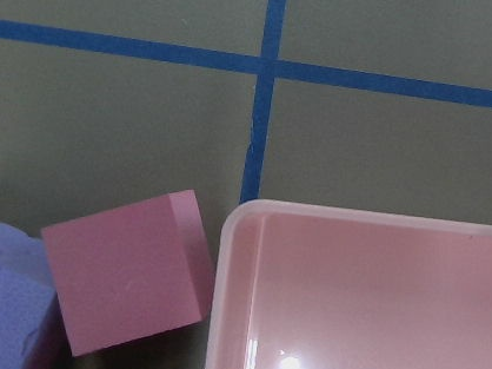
1. At what distance from the camera does the magenta cube located at (130, 265) appear? Tell me briefly.
Roughly 24.7 centimeters.
2. More than 16 centimeters wide: is that true of the magenta cube located at (130, 265)?
no
